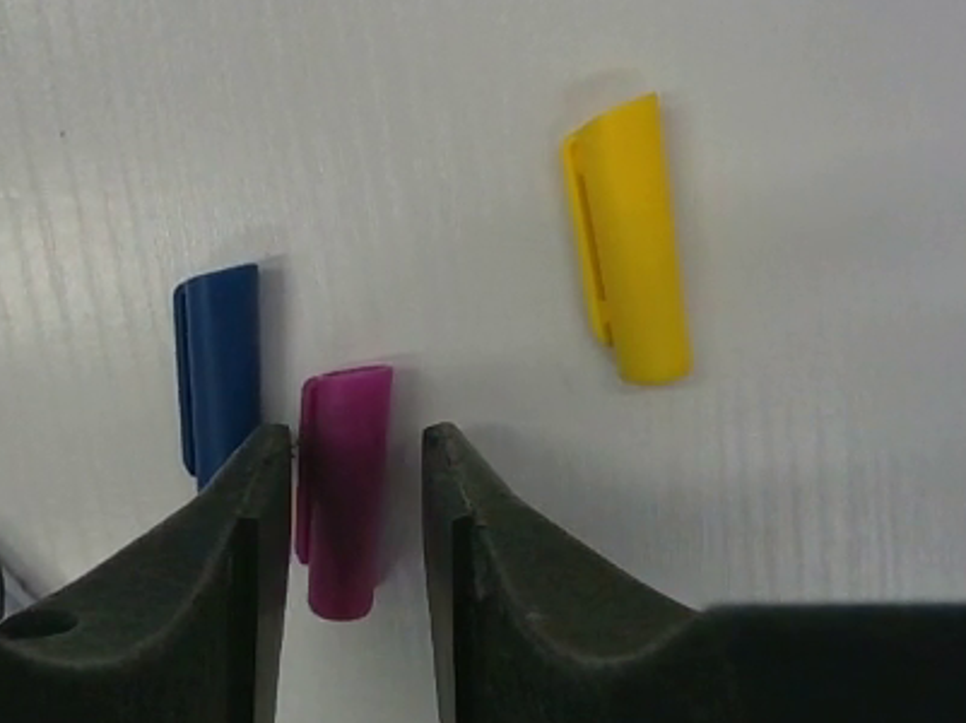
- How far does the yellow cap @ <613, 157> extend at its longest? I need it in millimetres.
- approx. 40 mm
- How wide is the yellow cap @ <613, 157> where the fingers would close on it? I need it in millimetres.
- approx. 13 mm
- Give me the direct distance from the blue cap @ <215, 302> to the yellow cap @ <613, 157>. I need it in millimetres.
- approx. 62 mm
